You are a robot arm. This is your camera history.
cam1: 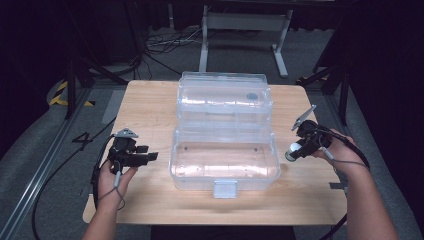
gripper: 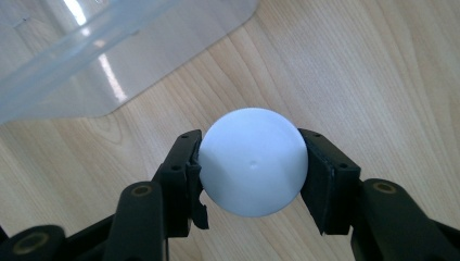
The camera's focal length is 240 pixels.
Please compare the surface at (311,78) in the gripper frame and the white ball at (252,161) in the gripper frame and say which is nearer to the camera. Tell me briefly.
The white ball at (252,161) in the gripper frame, I think.
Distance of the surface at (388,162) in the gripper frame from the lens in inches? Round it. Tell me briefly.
About 7 inches from the camera.
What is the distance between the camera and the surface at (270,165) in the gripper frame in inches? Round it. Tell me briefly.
Roughly 3 inches from the viewpoint.
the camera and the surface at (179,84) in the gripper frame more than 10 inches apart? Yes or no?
No.
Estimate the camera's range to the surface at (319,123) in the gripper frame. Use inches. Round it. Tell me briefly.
Estimated at 7 inches.
